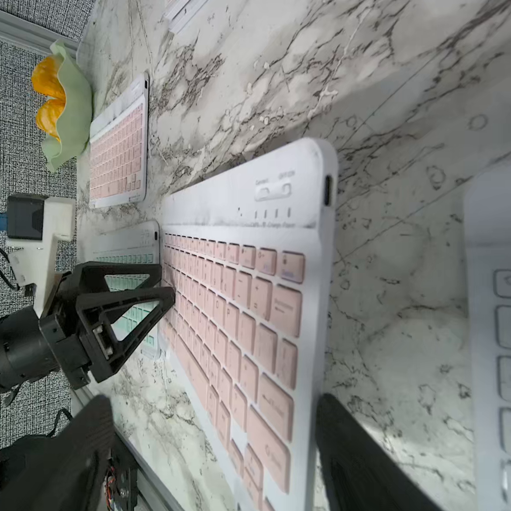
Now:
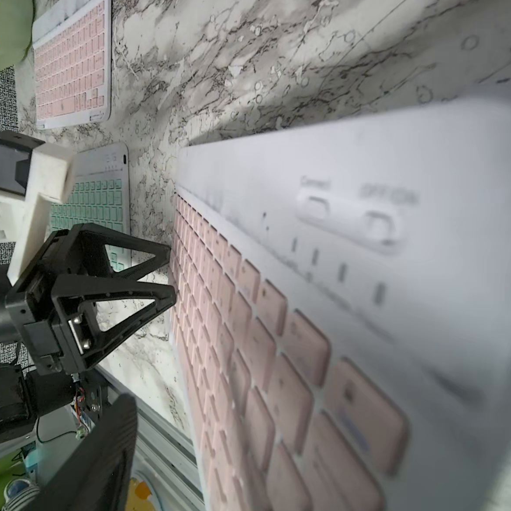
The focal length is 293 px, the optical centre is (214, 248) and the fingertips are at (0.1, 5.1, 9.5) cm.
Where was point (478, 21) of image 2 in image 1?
[483, 100]
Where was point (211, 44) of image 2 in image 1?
[226, 133]
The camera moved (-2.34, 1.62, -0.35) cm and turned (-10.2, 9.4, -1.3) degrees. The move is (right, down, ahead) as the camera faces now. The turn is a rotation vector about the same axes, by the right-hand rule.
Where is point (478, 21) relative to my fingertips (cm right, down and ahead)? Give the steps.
Same point in image 1: (483, 100)
Lens distortion: small
Corrected for the turn = (483, 100) rotated by (10.2, -9.4, 1.3) degrees = (430, 59)
Parallax in x = 430 - 478 = -48 px
Pixels from centre = 430 - 214 = 216 px
Depth = (focal length · move right - pixels from centre · move ahead) / parallax = (293 · (-2.34) - 216 · (-0.35)) / (-48) = (-685.62 - (-75.6)) / (-48) = -610.02 / (-48) = 12.7 cm
Right of the camera ≈ 11.5 cm
Down from the camera ≈ -9.2 cm
Offset = (right, down, depth) - fingertips = (11.5, -9.2, 12.7) - (0.1, 5.1, 9.5) = (11.4, -14.3, 3.2) cm
Between the fingers? no
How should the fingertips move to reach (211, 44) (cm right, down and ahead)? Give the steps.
Same point in image 1: (226, 133)
Lens distortion: small
Corrected for the turn = (226, 133) rotated by (10.2, -9.4, 1.3) degrees = (180, 66)
Parallax in x = 180 - 211 = -31 px
Pixels from centre = 180 - 214 = -34 px
Depth = (focal length · move right - pixels from centre · move ahead) / parallax = (293 · (-2.34) - (-34) · (-0.35)) / (-31) = (-685.62 - 11.9) / (-31) = -697.52 / (-31) = 22.5 cm
Right of the camera ≈ -0.3 cm
Down from the camera ≈ -14.6 cm
Offset = (right, down, depth) - fingertips = (-0.3, -14.6, 22.5) - (0.1, 5.1, 9.5) = (-0.4, -19.7, 13.0) cm
Between the fingers? no
